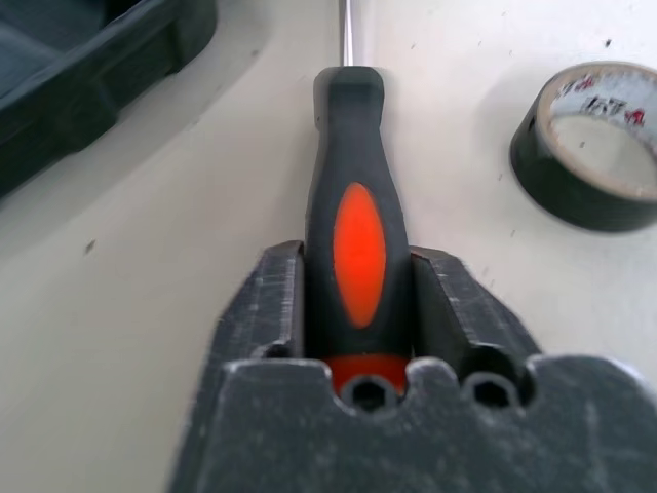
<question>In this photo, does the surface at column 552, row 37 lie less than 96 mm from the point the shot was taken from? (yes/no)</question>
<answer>no</answer>
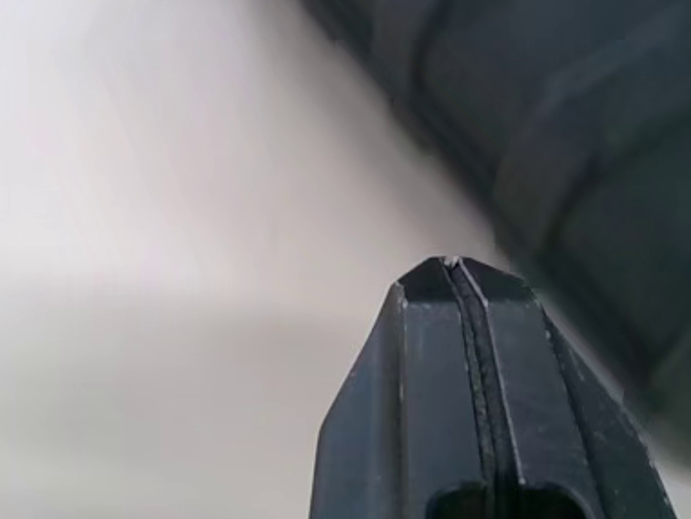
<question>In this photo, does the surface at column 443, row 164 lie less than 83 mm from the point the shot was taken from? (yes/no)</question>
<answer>no</answer>
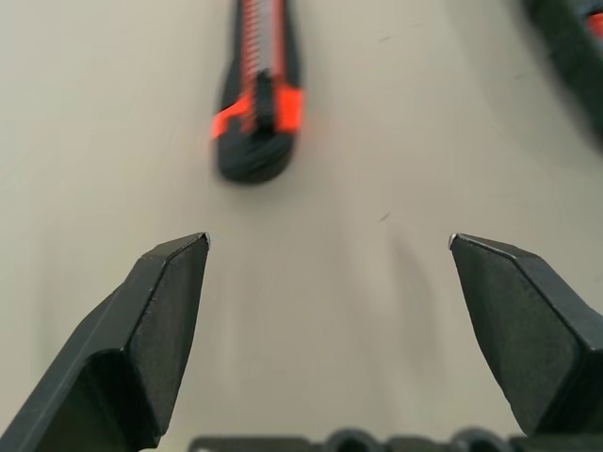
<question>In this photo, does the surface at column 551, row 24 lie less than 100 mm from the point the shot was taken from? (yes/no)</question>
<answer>no</answer>
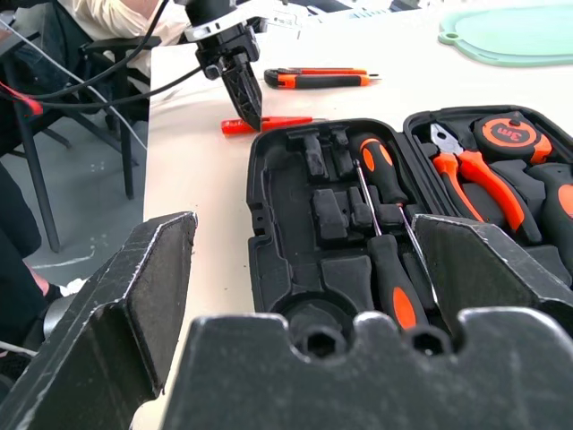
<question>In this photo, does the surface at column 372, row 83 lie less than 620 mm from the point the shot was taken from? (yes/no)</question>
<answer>yes</answer>
